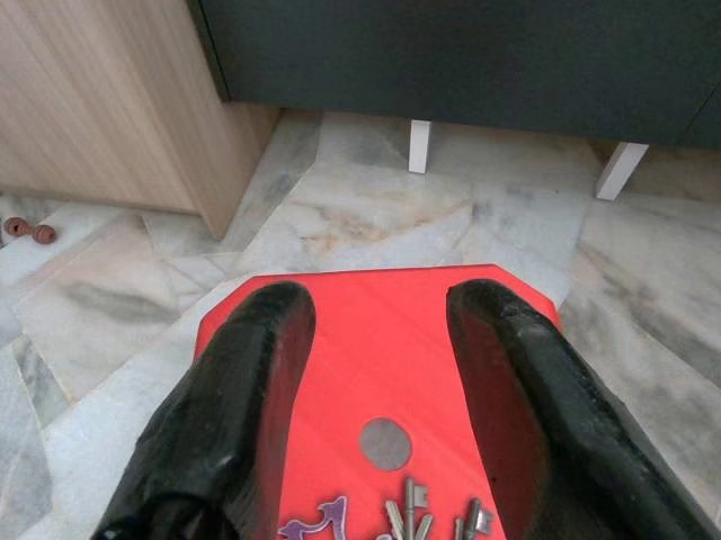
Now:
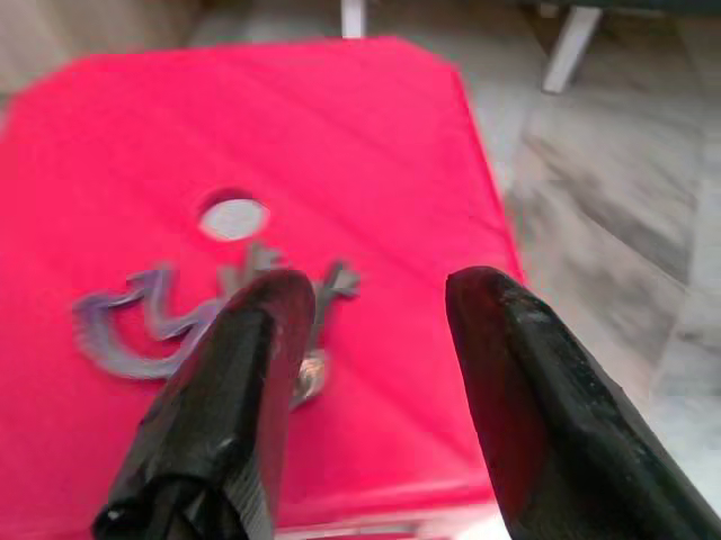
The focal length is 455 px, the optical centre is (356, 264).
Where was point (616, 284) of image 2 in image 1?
[674, 401]
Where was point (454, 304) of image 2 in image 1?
on the gripper
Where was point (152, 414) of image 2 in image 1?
on the gripper
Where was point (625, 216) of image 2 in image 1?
[681, 330]
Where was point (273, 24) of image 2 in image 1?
[344, 128]
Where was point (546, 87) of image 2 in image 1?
[600, 195]
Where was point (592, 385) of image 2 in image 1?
on the gripper
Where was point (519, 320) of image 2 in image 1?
on the gripper
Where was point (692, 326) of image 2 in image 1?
out of view
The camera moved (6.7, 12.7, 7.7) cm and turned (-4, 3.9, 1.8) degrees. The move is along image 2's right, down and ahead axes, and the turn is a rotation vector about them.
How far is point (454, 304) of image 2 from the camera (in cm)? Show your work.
In image 1: it moves with the camera, so can't triangulate
Depth by eye: about 9.2 cm
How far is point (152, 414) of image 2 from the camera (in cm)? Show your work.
In image 1: it moves with the camera, so can't triangulate
Depth by eye: about 6.2 cm
